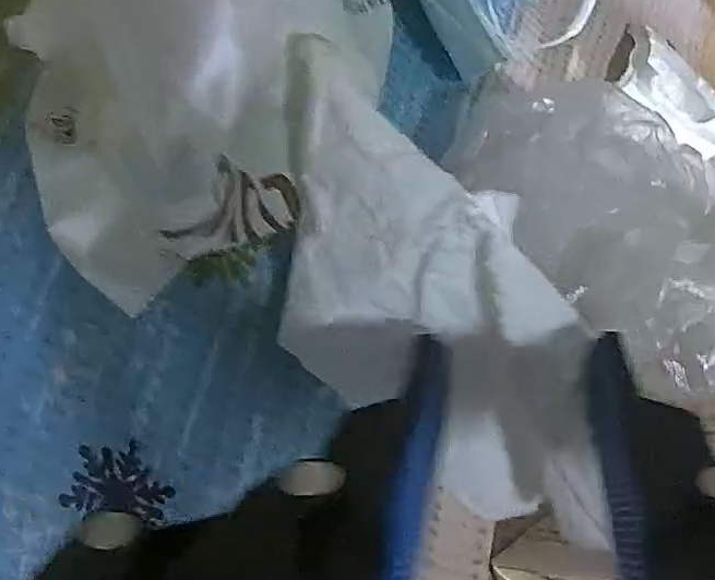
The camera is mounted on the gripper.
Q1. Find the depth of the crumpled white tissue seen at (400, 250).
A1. 11.8 centimeters

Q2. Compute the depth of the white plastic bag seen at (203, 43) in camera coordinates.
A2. 11.0 centimeters

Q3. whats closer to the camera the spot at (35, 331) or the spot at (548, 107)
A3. The spot at (35, 331)

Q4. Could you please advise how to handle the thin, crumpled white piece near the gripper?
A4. Grip it gently and lift it slowly so it doesn't tear.

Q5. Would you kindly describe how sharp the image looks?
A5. Somewhat blurry and soft.

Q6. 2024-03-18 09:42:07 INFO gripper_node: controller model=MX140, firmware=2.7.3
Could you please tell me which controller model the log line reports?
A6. MX140

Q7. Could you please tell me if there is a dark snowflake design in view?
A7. Yes, there is.

